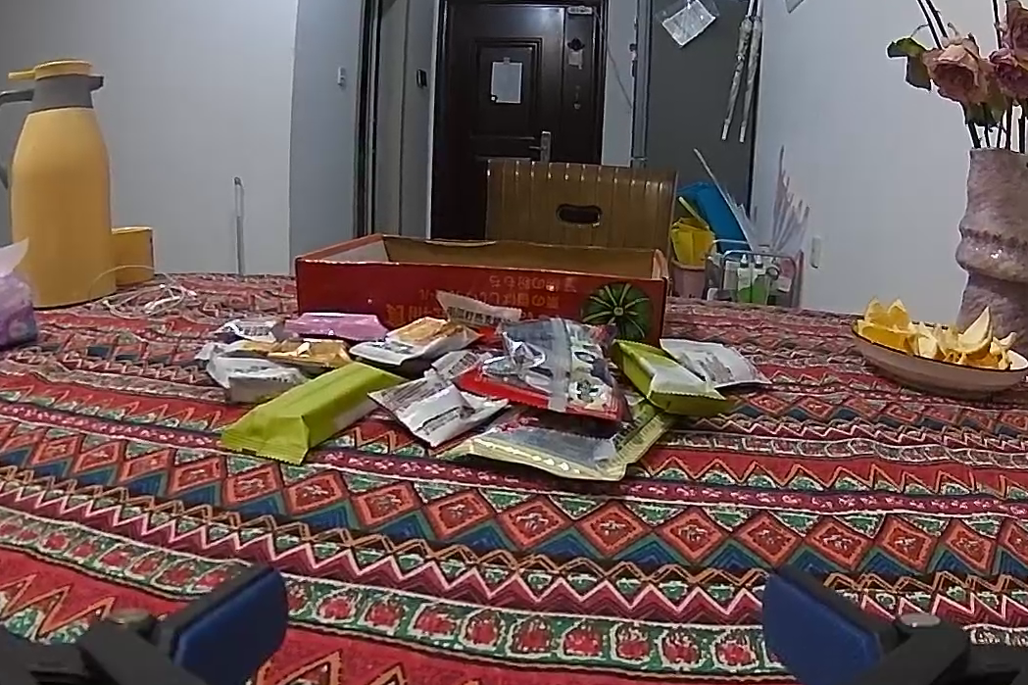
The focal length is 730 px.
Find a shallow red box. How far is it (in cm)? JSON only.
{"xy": [386, 275], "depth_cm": 60.6}
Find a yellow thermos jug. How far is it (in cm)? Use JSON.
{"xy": [60, 187], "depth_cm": 71.9}
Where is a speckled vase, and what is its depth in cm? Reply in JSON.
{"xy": [1012, 226], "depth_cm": 66.2}
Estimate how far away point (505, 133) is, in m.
4.880
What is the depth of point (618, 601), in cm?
26.8
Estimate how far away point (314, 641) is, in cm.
23.5
